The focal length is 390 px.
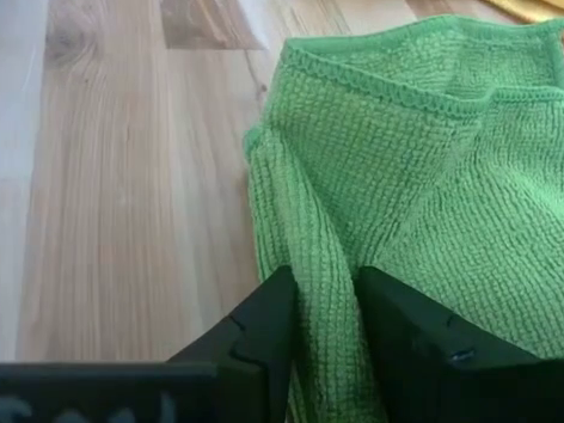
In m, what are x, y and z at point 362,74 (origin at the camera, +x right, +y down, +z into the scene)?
(0.021, -0.036, 0.100)

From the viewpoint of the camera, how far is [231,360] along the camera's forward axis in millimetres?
58

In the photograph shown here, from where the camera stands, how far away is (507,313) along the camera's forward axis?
0.10 meters

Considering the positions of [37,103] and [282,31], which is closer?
[37,103]

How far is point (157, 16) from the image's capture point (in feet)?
0.52

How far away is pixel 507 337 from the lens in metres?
0.10

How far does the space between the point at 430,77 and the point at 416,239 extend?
52 mm

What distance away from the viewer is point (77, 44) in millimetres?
142

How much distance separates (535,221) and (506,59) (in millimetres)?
65

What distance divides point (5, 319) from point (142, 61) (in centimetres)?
9.8

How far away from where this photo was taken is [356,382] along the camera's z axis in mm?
87

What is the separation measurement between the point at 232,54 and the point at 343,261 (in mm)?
101

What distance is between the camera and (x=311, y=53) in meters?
0.10

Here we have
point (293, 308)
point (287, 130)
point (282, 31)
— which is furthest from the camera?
point (282, 31)

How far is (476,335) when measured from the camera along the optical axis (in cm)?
6.5

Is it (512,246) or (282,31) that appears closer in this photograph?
(512,246)

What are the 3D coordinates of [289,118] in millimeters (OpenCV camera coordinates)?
(2, -25, 106)

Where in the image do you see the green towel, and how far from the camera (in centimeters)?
(323, 240), 9.9 centimeters
